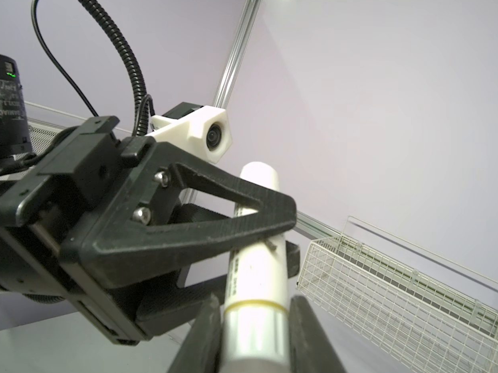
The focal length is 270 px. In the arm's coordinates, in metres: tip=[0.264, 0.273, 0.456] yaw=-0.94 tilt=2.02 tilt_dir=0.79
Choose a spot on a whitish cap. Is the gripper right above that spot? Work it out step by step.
Whitish cap: pixel (254, 344)
Going straight down, the gripper lands at: (254, 312)
Gap right in the image ≈ 0.001 m
Gap up in the image ≈ -0.013 m
Image right, in the arm's axes = (cos(yaw), sin(yaw)) = (cos(-0.94), sin(-0.94)) = (0.590, -0.808)
Image up, in the arm's axes = (-sin(yaw), cos(yaw)) = (0.808, 0.590)
Move = gap right × image right + gap up × image up = 0.001 × (0.590, -0.808) + (-0.013) × (0.808, 0.590) = (-0.010, -0.008) m
Goal = tip + move = (0.264, 0.273) + (-0.010, -0.008) = (0.254, 0.265) m
Distance to move = √((-0.010)² + (-0.008)²) = 0.013 m
Lined up (within 0.02 m)? 0.013 < 0.02, so yes
